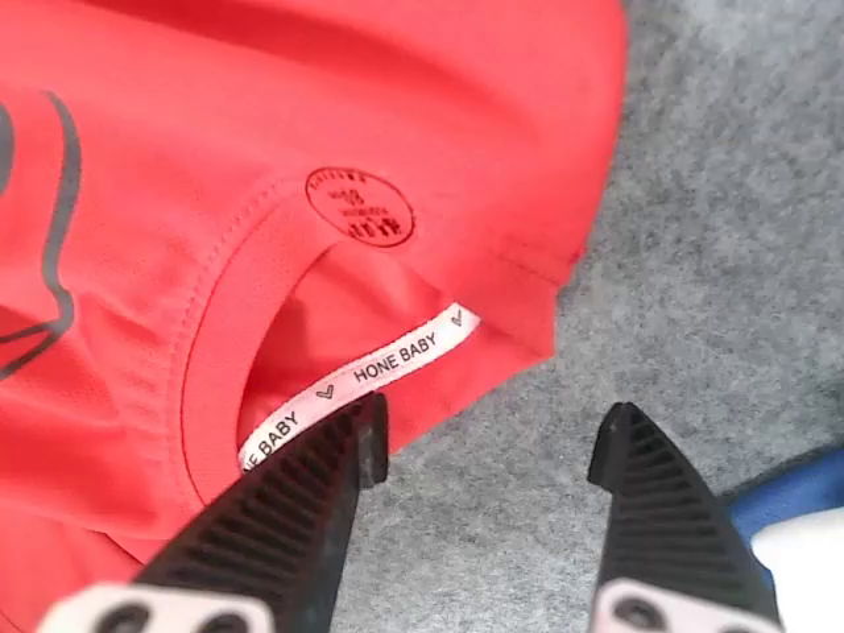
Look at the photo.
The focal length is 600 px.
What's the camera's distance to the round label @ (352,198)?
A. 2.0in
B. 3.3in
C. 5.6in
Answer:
C
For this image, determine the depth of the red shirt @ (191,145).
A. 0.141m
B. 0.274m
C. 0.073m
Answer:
A
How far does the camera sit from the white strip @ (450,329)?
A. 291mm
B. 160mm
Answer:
B
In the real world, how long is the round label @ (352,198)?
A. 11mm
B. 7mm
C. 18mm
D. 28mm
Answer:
D
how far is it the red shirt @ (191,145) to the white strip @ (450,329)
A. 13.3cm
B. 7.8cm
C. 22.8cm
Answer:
B
